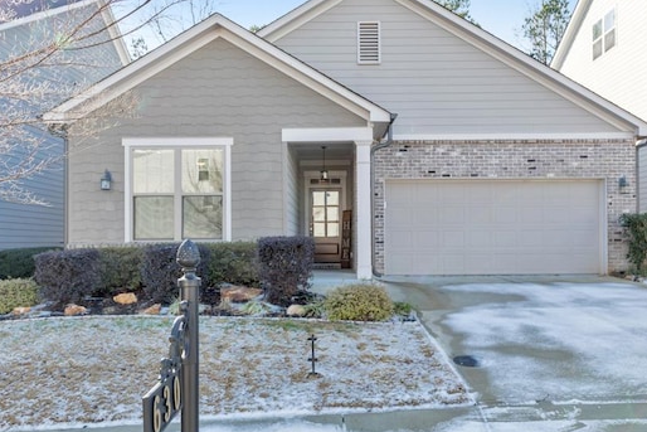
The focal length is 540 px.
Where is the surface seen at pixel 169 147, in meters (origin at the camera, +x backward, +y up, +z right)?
(-9.46, 1.19, -2.70)

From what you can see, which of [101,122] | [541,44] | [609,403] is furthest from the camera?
[541,44]

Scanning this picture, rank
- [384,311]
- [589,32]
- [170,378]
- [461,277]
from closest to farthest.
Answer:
[170,378], [384,311], [461,277], [589,32]

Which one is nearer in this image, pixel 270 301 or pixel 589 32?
pixel 270 301

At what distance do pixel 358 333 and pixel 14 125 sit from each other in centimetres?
410

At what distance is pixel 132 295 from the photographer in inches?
326

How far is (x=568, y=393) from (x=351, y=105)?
248 inches

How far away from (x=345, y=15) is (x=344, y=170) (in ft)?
13.2

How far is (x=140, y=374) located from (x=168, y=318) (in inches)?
87.1

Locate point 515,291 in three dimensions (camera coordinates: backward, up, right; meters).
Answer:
(-9.22, -1.30, 3.30)

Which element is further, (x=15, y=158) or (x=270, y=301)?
(x=15, y=158)

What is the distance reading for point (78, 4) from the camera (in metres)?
4.34

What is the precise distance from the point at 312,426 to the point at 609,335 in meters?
4.03

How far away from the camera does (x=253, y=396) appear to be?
445 cm

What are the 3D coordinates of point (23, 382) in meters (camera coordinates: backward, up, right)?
(-4.93, -1.50, -2.71)

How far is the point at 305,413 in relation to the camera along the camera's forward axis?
409 centimetres

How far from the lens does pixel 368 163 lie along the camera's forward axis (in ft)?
32.0

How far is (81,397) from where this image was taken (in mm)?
4529

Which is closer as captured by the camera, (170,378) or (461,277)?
(170,378)

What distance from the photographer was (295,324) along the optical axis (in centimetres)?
677

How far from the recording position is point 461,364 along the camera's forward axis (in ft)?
16.9

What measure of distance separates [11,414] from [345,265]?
33.0 ft

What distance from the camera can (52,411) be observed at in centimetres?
429
